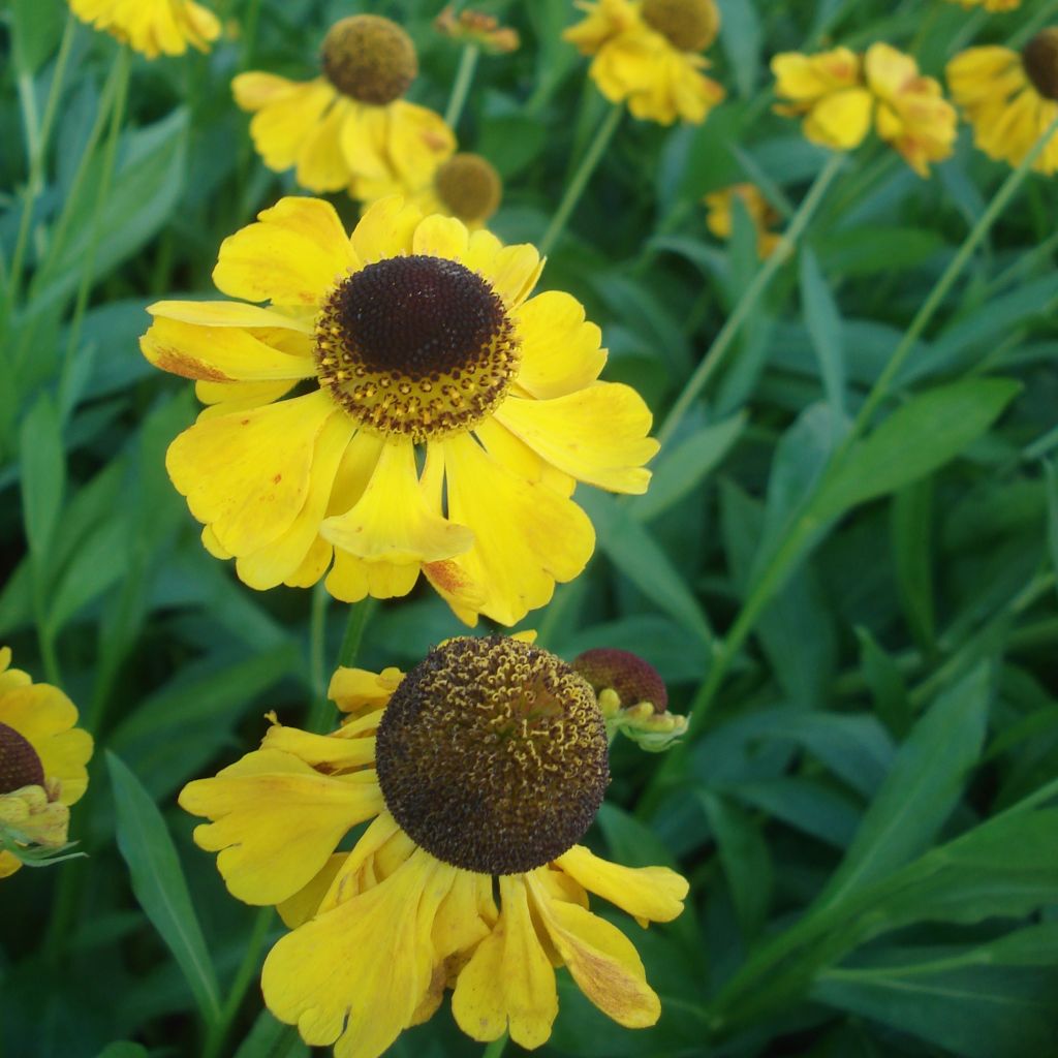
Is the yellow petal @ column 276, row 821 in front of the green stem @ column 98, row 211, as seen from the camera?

Yes.

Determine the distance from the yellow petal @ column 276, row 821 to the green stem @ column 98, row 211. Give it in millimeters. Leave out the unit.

124

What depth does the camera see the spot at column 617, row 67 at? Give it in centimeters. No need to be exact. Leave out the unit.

34

